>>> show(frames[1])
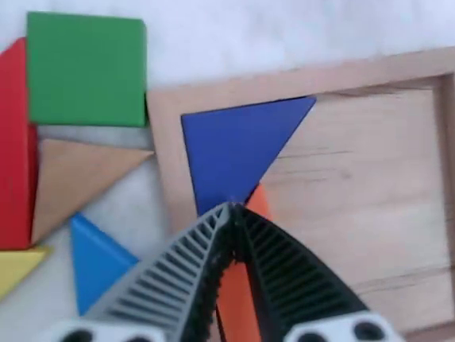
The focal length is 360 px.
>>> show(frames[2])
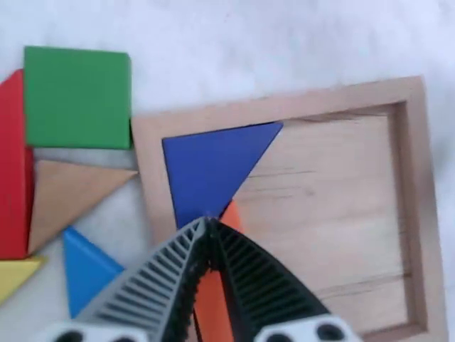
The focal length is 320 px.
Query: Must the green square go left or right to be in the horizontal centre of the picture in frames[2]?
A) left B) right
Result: B
